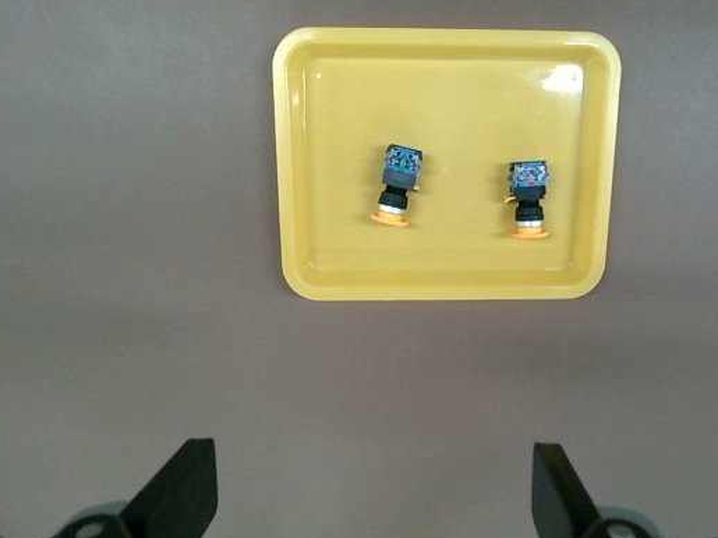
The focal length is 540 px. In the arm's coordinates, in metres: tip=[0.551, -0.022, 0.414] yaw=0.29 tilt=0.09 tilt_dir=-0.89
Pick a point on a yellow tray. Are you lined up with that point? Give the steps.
Yellow tray: at (455, 89)
Spot straight below the gripper: (387, 238)
Offset right in the image ≈ 0.072 m
Offset up in the image ≈ 0.150 m
Image right, in the arm's axes = (cos(yaw), sin(yaw)) = (cos(0.29), sin(0.29)) = (0.958, 0.286)
Image up, in the arm's axes = (-sin(yaw), cos(yaw)) = (-0.286, 0.958)
Move = offset right × image right + offset up × image up = 0.072 × (0.958, 0.286) + 0.150 × (-0.286, 0.958) = (0.026, 0.164) m
Goal = tip + move = (0.551, -0.022) + (0.026, 0.164) = (0.577, 0.142) m
Length of the move = √(0.026² + 0.164²) = 0.166 m
Lined up (within 0.02 m)? 0.166 ≥ 0.02, so no
